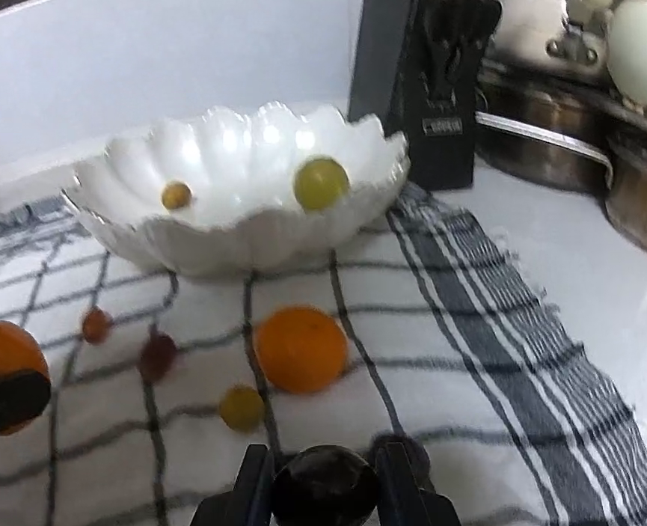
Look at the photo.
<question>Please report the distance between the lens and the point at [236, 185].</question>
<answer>17.5 inches</answer>
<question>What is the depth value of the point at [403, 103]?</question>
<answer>15.6 inches</answer>
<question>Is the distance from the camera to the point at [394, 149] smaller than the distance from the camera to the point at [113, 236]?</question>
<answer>no</answer>
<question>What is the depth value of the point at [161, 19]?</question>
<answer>17.4 inches</answer>
